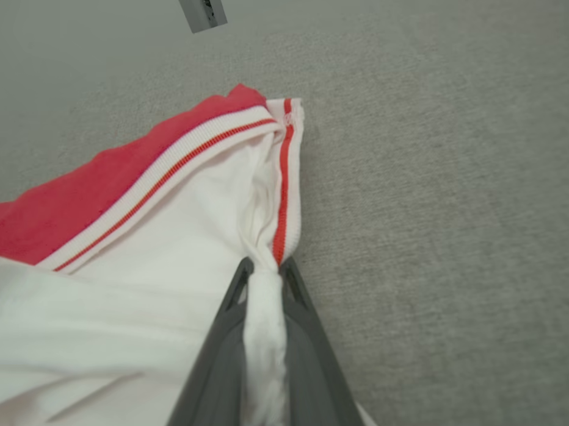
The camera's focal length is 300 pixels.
- Does the surface at 62,302 lie farther from the camera than the surface at 152,111?
- Nope.
- Camera distance of the surface at 130,348 in meters? Round it. Answer in a sentence.
- The scene depth at the surface at 130,348 is 0.09m.
- I need the actual distance from the surface at 62,302 to the surface at 152,111, not the on-screen one. Give it in meters. Round it. Answer in a sentence.
- The straight-line distance between the surface at 62,302 and the surface at 152,111 is 0.12m.
- Checking: how far is the surface at 84,112 from my camera right now in meters? Round it. Answer in a sentence.
- Looking through the camera, the surface at 84,112 is about 0.20m away.
- How far off is the surface at 73,66 from the surface at 512,24 in meters? Round it. Answer in a sentence.
- As the crow flies, the surface at 512,24 to the surface at 73,66 is 0.63m.
- Tell me which of the surface at 73,66 and the surface at 211,92 is more distant from the lens. Answer in a sentence.
- Between the surface at 211,92 and the surface at 73,66, the one that lies farther from the camera is the surface at 73,66.
- the depth at the surface at 512,24 in meters? Round it. Answer in a sentence.
- In camera coordinates, the surface at 512,24 has a depth of 0.17m.
- what's the real distance the surface at 84,112 to the surface at 130,348
Give it in meters. Round it. Answer in a sentence.
- The distance of the surface at 84,112 from the surface at 130,348 is about 0.18m.
